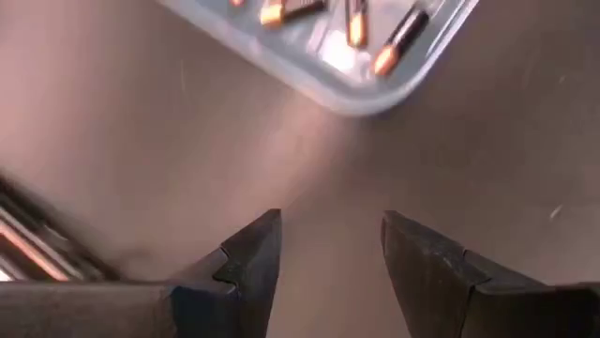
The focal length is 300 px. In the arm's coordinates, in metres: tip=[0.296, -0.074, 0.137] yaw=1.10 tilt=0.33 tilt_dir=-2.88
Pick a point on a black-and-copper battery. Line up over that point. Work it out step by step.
Black-and-copper battery: pixel (409, 29)
Where the gripper would land: (354, 178)
Offset right in the image ≈ 0.036 m
Offset up in the image ≈ 0.103 m
Image right, in the arm's axes = (cos(yaw), sin(yaw)) = (cos(1.10), sin(1.10)) = (0.454, 0.891)
Image up, in the arm's axes = (-sin(yaw), cos(yaw)) = (-0.891, 0.454)
Move = offset right * image right + offset up * image up = 0.036 * (0.454, 0.891) + 0.103 * (-0.891, 0.454) = (-0.075, 0.079) m
Target = tip + move = (0.296, -0.074) + (-0.075, 0.079) = (0.221, 0.005) m
Length of the move = sqrt((-0.075)^2 + 0.079^2) = 0.109 m
Lined up before moving (within 0.02 m)? 0.109 >= 0.02, so no
